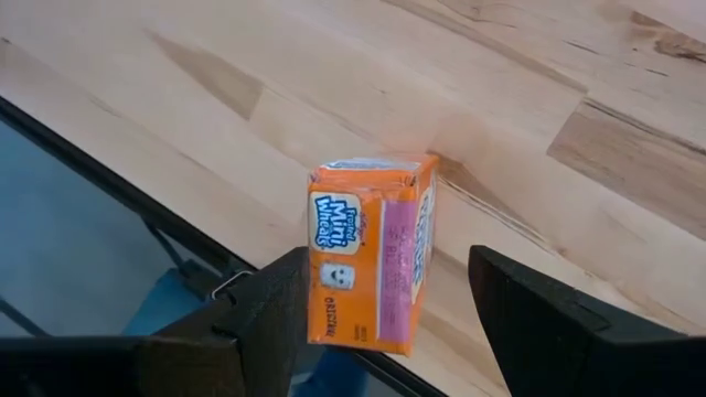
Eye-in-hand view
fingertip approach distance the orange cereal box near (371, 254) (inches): 0.7
